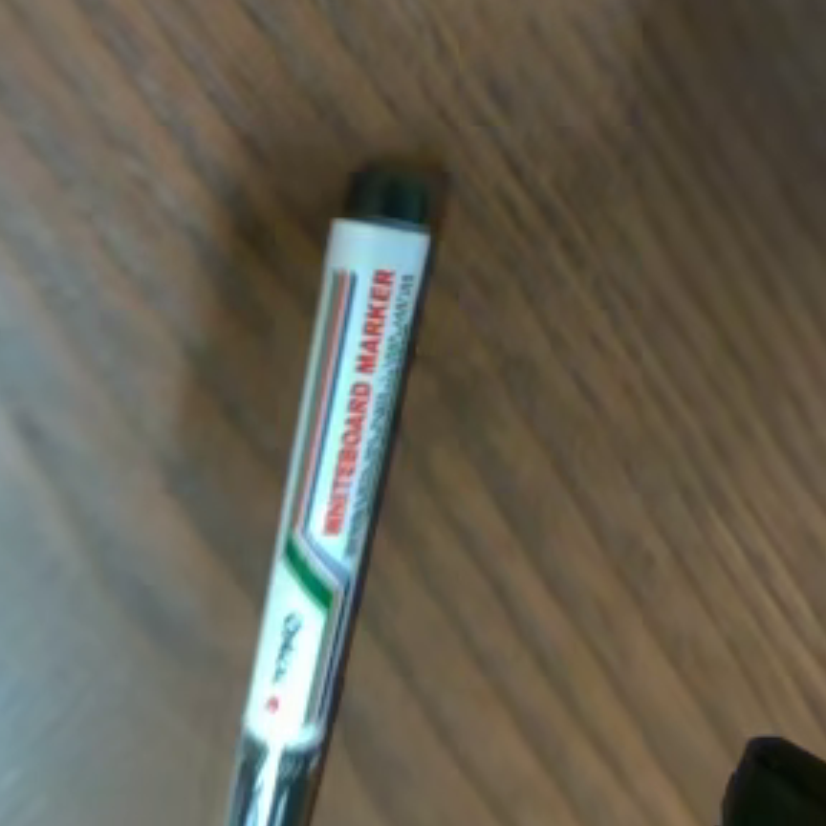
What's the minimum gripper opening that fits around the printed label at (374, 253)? 15 mm
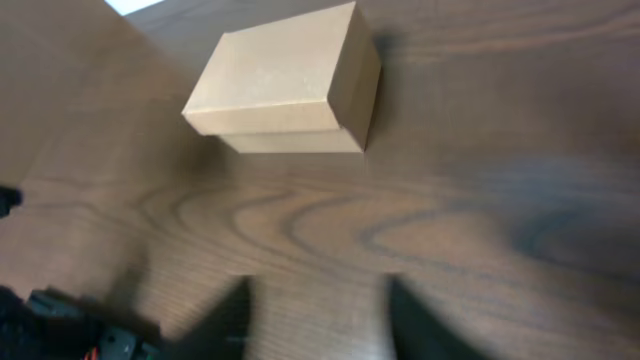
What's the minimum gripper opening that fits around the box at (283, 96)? 215 mm
